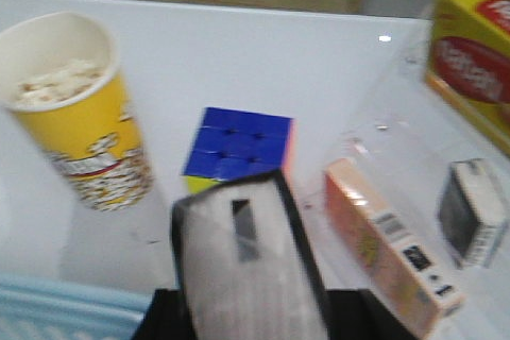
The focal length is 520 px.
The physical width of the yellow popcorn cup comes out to 3.7 inches.
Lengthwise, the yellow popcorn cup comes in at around 7.9 inches.
